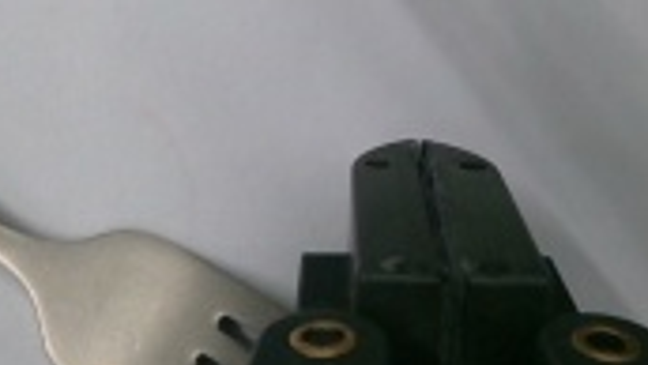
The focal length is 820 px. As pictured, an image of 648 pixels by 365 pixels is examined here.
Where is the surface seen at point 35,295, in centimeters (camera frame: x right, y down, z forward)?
(-4.0, 1.6, 11.5)

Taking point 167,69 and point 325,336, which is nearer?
point 325,336

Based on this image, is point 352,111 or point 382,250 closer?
point 382,250

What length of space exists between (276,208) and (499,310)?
52mm

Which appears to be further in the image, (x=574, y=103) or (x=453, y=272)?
(x=574, y=103)

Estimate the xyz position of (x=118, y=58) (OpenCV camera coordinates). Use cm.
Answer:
(-3.1, -1.9, 12.4)

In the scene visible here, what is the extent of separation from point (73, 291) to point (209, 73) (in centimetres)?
3.7

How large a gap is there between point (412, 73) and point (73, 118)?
0.051 meters

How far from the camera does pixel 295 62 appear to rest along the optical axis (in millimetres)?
123

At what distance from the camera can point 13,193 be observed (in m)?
0.119

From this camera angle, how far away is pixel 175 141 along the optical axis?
120 mm

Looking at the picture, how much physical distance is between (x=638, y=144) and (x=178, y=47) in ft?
0.230

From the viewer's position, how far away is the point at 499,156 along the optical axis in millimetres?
119

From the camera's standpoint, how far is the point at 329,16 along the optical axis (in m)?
0.125

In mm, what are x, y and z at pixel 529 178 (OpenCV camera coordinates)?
(30, -1, 119)

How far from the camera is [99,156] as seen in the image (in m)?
0.120

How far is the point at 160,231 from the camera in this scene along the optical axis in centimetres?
11.7

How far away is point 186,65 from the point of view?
0.123 meters

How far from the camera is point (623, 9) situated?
0.409ft

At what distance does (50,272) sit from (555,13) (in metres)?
0.084
